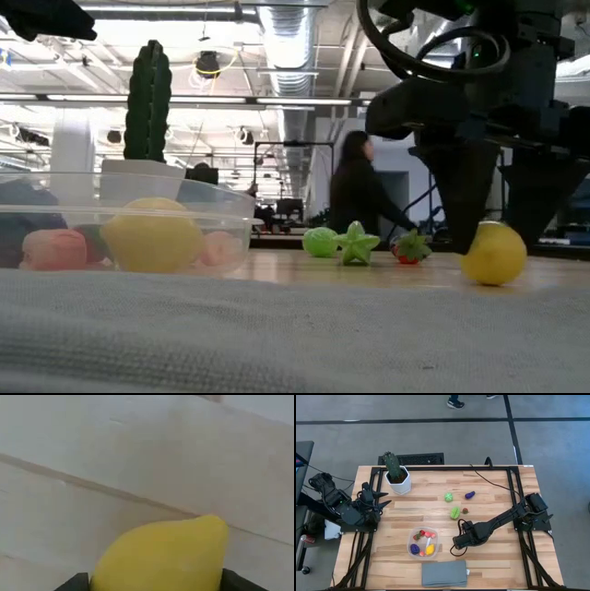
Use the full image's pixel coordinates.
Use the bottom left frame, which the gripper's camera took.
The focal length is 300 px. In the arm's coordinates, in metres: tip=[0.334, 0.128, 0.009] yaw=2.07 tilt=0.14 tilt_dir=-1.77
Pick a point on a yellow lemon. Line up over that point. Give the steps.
Yellow lemon: at (155, 583)
Going straight down, the gripper lands at: (153, 582)
Offset right in the picture ≈ 0.001 m
Offset up in the picture ≈ 0.008 m
Picture right, in the arm's axes = (cos(yaw), sin(yaw)) = (cos(2.07), sin(2.07)) = (-0.479, 0.878)
Picture up, in the arm's axes = (-sin(yaw), cos(yaw)) = (-0.878, -0.479)
Move = offset right · picture right + offset up · picture up = 0.001 · (-0.479, 0.878) + 0.008 · (-0.878, -0.479) = (-0.008, -0.003) m
New position = tip + move = (0.334, 0.128) + (-0.008, -0.003) = (0.326, 0.125) m
Distance to move = √((-0.008)² + (-0.003)²) = 0.009 m
Lined up to begin with (within 0.02 m)? 0.009 < 0.02, so yes
